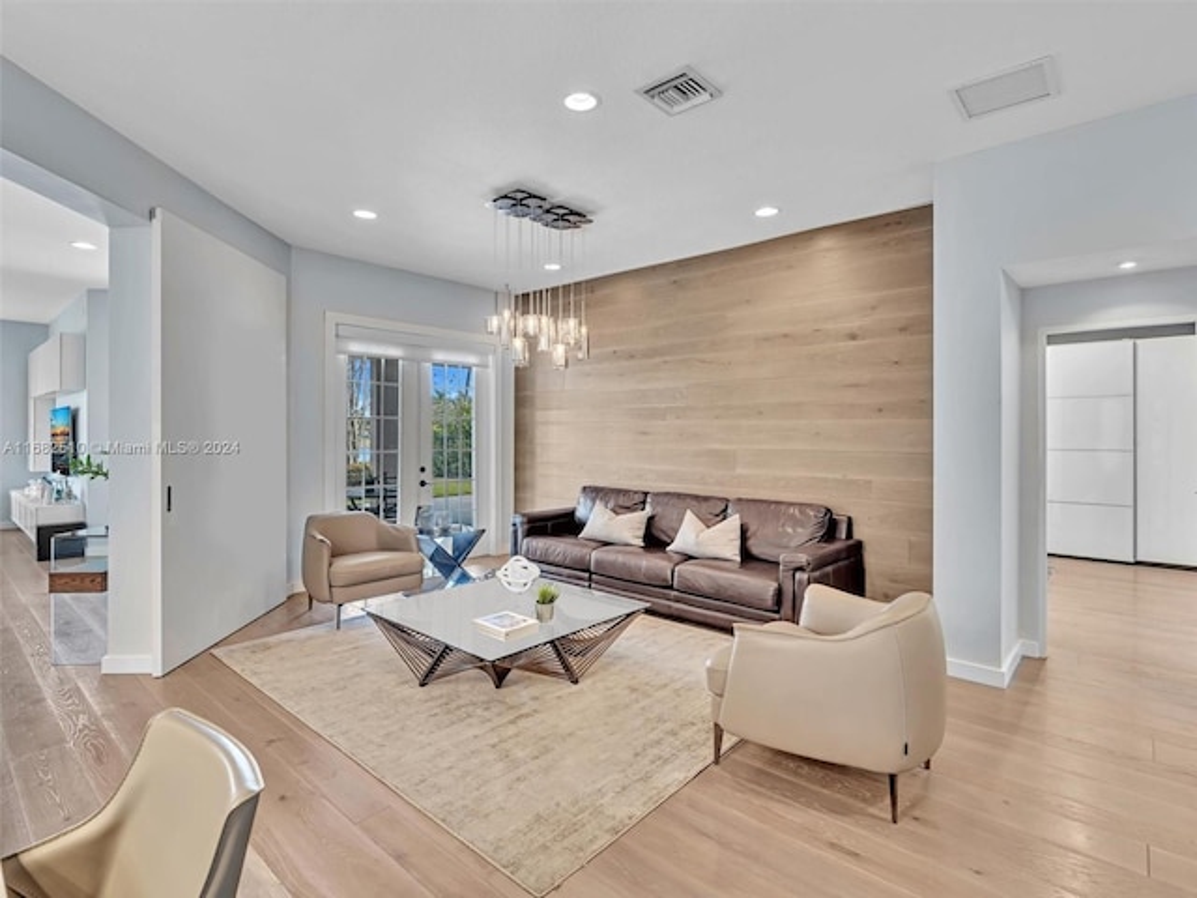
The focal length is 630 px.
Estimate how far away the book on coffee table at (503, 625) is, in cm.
333.1
